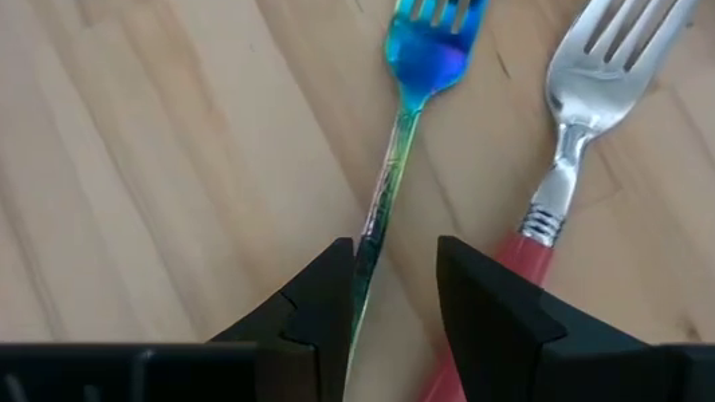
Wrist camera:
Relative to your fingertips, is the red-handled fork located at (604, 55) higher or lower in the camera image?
higher
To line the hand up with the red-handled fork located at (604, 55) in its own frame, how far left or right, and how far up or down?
right 2.2 inches, then up 1.8 inches
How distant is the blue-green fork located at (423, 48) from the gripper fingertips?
2.2 inches
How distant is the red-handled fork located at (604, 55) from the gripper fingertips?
3.1 inches
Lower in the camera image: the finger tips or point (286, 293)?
point (286, 293)
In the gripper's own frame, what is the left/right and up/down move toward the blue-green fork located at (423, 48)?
right 0.3 inches, then up 1.9 inches
